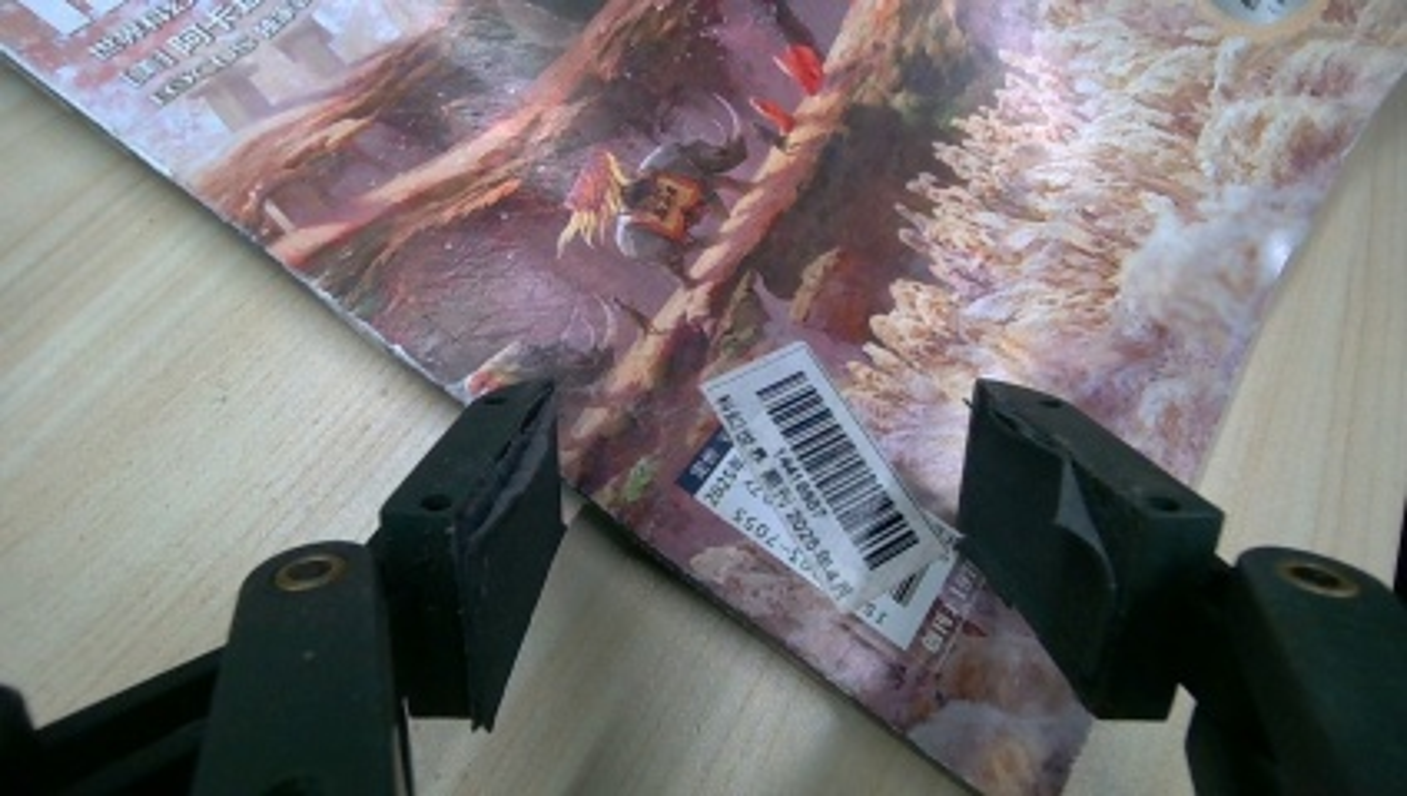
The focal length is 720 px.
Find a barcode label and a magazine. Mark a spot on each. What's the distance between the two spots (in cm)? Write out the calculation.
Barcode label: pixel (867, 538), depth ≈ 11.0 cm
Magazine: pixel (758, 213), depth ≈ 13.0 cm
Offset in the image plane ≈ 5.7 cm
Depth offset = 13.0 − 11.0 = 2.0 cm
Straight-line distance = √(offset in the image plane² + depth offset²) = √(5.7² + 2.0²) = 6.0 cm
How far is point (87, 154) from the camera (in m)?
0.14
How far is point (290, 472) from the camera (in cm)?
11.1
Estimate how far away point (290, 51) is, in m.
0.14
